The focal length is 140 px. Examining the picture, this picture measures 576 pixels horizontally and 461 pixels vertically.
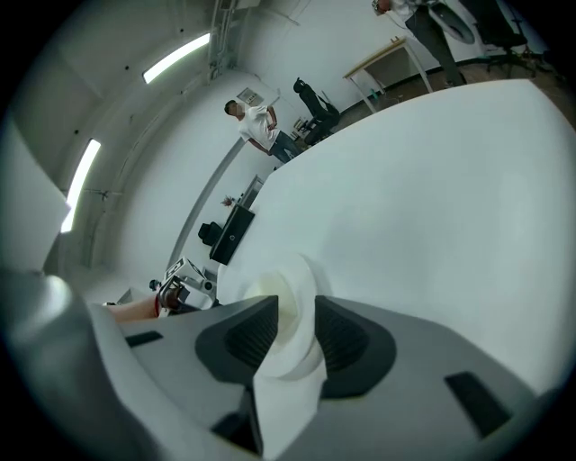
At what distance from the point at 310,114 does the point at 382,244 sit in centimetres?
404.9

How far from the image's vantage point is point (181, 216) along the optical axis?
2.196 meters

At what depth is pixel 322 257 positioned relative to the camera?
144 mm

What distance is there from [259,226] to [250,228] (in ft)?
0.305

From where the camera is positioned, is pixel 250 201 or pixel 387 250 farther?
pixel 250 201

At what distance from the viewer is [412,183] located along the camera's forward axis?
0.094 m

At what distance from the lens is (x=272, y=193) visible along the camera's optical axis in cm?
45.7

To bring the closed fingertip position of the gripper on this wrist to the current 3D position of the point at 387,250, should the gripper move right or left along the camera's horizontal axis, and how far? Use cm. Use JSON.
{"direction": "right", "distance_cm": 8.1}

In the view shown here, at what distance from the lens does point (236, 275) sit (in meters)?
0.350

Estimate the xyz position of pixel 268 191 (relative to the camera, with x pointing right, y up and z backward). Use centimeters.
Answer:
(-8.9, 15.1, -51.8)

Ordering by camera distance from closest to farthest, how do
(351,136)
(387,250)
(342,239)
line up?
(387,250)
(342,239)
(351,136)

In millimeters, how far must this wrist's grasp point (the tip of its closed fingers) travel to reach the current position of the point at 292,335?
57

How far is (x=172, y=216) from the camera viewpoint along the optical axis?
2.110 meters

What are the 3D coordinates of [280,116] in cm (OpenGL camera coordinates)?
(-27.3, 280.9, -279.7)

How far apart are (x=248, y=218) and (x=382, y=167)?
17.57 inches

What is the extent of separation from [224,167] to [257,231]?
2.777 metres

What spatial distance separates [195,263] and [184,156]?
215.9 cm

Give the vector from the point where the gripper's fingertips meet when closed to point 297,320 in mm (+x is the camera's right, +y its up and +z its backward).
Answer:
(13, -41, -19)

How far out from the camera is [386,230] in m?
0.099

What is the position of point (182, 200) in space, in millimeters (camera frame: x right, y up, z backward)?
(-2082, 564, -2161)

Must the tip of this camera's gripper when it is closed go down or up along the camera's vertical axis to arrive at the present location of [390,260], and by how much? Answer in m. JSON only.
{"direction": "up", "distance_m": 0.030}

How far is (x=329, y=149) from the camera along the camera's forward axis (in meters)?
0.261

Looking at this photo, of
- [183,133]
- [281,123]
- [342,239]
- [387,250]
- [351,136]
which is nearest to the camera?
[387,250]

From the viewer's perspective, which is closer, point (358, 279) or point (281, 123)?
point (358, 279)

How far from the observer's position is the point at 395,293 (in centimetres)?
7.3

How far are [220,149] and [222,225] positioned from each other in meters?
1.558

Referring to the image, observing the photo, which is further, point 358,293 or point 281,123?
point 281,123
